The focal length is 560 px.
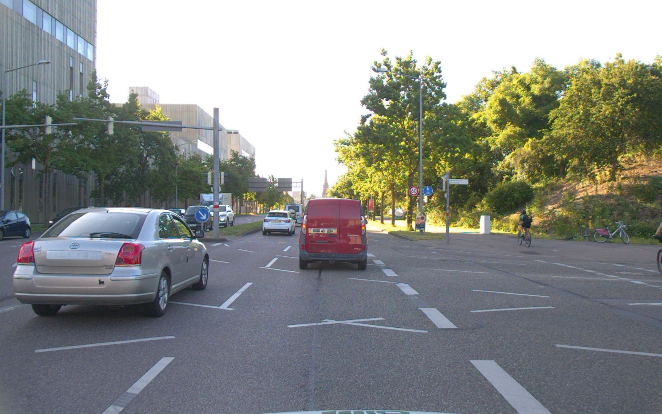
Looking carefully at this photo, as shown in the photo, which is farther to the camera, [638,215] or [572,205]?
[572,205]

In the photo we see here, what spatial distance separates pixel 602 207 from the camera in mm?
33395

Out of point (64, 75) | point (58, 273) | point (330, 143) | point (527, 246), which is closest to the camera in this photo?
point (58, 273)

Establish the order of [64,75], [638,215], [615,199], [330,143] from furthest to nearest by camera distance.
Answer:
[64,75]
[330,143]
[615,199]
[638,215]

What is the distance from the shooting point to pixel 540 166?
1808 inches

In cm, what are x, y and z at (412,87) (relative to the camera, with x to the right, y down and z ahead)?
(533, -780, 3912)

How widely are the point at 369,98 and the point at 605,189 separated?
658 inches

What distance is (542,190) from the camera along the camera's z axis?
36.5 m

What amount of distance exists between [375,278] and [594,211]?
2581 cm

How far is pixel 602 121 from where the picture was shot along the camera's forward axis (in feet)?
113

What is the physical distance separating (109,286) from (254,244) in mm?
17150

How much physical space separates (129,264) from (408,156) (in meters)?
36.2

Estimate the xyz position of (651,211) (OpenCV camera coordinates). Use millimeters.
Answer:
(18331, 446, 32387)

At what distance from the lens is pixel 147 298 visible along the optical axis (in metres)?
7.01

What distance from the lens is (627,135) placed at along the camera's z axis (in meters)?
36.1

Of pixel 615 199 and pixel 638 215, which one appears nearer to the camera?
pixel 638 215

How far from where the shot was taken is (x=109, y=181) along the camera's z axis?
6054cm

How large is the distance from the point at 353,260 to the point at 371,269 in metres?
0.83

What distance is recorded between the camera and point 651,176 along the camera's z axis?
33854 mm

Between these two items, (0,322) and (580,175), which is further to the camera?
(580,175)

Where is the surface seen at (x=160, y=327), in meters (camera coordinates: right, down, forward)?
(-2.18, 1.47, 6.90)

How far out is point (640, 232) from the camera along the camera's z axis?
29.5 m

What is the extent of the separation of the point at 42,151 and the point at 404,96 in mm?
26777
